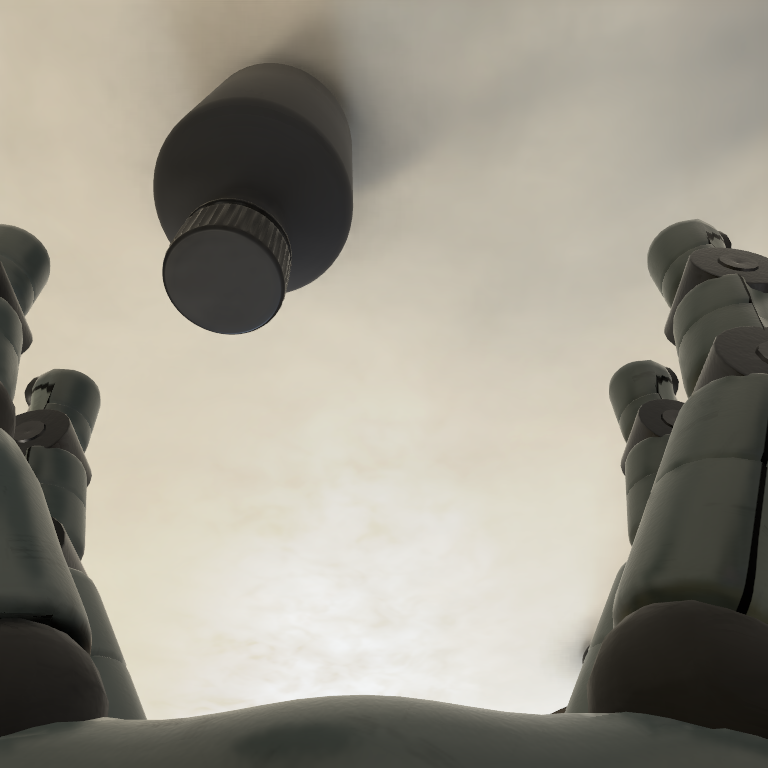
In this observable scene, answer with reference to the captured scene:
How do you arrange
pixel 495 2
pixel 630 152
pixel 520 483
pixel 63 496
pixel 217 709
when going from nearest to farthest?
pixel 63 496 < pixel 495 2 < pixel 630 152 < pixel 520 483 < pixel 217 709

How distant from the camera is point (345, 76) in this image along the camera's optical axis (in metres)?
0.22

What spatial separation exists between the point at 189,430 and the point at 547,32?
26.1 centimetres

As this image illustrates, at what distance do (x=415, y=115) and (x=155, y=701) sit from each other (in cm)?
53.7

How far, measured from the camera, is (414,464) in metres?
0.35

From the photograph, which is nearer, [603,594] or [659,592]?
[659,592]

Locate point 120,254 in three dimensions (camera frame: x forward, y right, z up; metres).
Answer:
(0.258, -0.121, 0.060)

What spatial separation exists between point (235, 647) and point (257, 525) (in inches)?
6.18

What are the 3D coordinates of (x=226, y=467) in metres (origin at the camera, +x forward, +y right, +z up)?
(0.341, -0.096, -0.051)

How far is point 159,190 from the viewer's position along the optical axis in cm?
16.1

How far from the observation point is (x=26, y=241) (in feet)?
0.38

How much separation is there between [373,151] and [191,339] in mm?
131

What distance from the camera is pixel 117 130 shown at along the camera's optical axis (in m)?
0.23

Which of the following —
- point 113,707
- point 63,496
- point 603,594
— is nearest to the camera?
point 113,707

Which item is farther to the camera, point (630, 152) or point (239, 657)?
point (239, 657)

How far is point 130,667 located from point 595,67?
0.54m

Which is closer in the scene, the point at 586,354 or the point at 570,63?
the point at 570,63

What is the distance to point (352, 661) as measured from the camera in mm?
486

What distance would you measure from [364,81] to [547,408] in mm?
199

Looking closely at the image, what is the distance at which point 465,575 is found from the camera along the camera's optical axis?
1.377ft

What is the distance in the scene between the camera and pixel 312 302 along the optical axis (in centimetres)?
27.7

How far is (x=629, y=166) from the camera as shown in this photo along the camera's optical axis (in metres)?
0.25

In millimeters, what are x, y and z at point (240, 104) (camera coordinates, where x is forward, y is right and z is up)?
(152, -39, 76)
